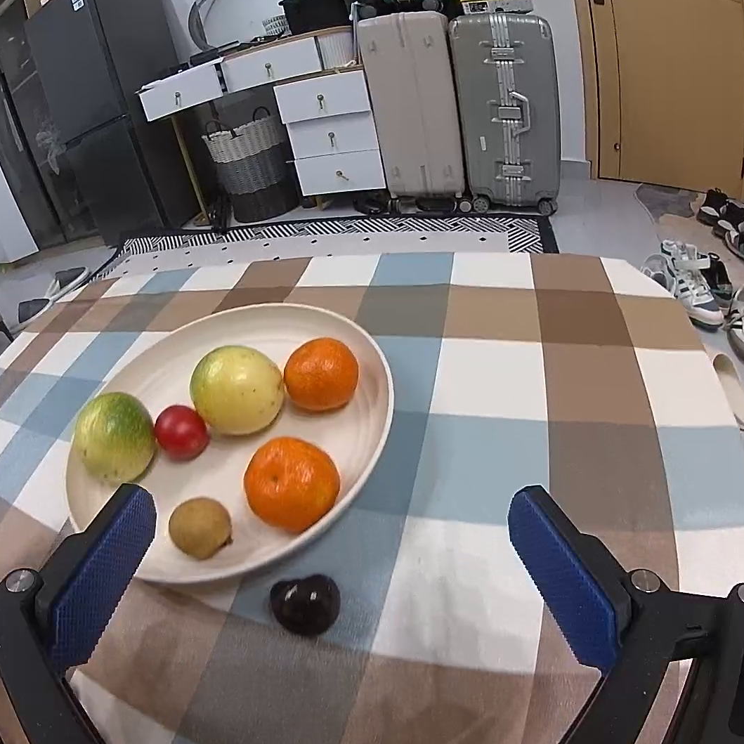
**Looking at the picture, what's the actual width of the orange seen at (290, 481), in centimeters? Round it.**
Approximately 4 cm

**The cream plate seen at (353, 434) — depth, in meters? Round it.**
Approximately 0.22 m

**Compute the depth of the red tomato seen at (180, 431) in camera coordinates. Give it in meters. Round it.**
Approximately 0.22 m

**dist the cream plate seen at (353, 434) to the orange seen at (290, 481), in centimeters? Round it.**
Approximately 6 cm

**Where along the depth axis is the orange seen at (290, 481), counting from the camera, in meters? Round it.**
Approximately 0.17 m

